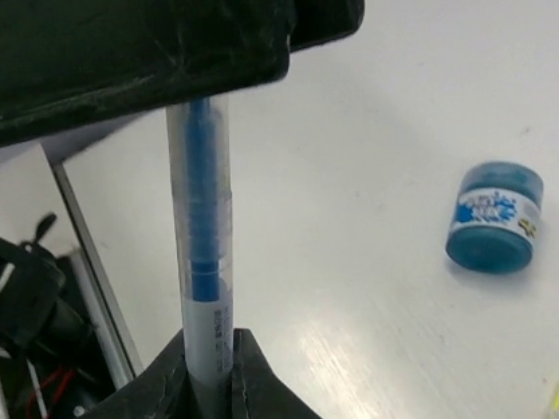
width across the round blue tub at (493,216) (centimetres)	7
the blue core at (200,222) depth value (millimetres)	93
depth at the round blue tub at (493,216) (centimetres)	40
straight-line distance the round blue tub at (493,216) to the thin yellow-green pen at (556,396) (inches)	6
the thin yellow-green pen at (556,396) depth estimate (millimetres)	383
